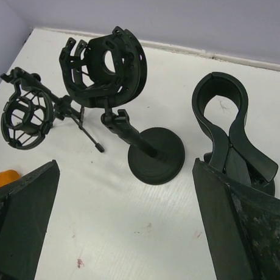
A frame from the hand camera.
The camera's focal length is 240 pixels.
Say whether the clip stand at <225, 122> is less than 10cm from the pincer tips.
No.

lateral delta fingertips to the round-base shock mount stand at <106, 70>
3.1cm to the left.

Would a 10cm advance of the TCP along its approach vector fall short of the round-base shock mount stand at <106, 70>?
Yes.

